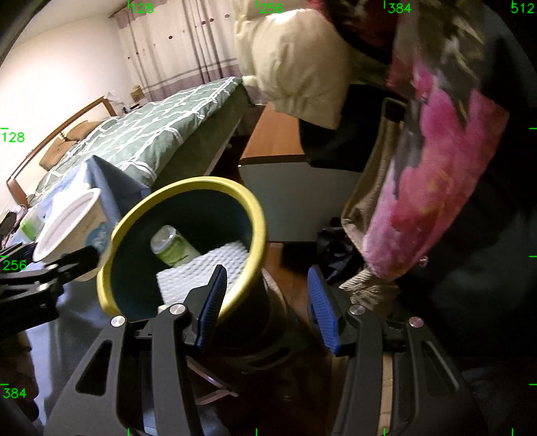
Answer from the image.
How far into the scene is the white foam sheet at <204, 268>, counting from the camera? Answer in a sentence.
The white foam sheet at <204, 268> lies at roughly 0.288 m from the camera.
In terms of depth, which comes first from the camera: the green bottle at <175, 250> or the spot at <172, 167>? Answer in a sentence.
Between the green bottle at <175, 250> and the spot at <172, 167>, the one more in the foreground is the green bottle at <175, 250>.
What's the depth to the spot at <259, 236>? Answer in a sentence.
The spot at <259, 236> has a depth from the camera of 0.202 m.
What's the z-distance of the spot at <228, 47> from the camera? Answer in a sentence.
The spot at <228, 47> appears at a camera distance of 2.003 m.
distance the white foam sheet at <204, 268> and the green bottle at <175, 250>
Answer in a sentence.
The Euclidean distance from the white foam sheet at <204, 268> to the green bottle at <175, 250> measures 0.056 m.
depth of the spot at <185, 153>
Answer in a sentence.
Looking through the camera, the spot at <185, 153> is about 1.008 m away.
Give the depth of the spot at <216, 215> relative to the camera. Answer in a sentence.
Relative to the camera, the spot at <216, 215> sits at a depth of 0.314 m.
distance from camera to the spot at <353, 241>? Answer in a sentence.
In camera coordinates, the spot at <353, 241> has a depth of 0.238 m.
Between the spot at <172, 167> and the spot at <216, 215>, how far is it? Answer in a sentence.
The spot at <216, 215> and the spot at <172, 167> are 0.747 m apart.
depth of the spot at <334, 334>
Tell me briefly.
The spot at <334, 334> sits 0.067 m from the camera.
